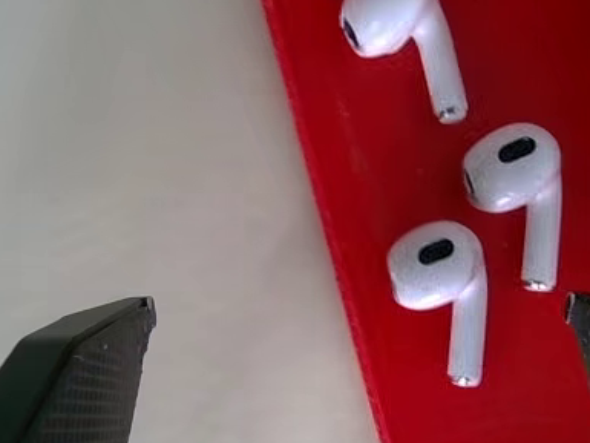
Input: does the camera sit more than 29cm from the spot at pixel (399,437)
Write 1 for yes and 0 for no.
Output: 0
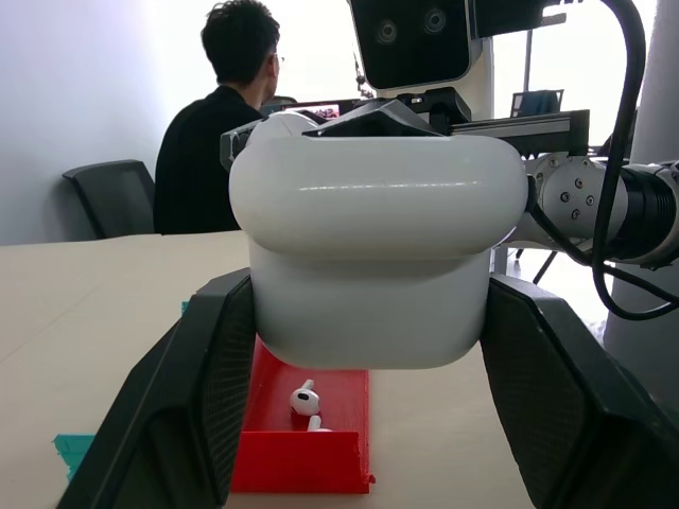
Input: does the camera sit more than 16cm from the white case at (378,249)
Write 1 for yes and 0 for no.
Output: 0
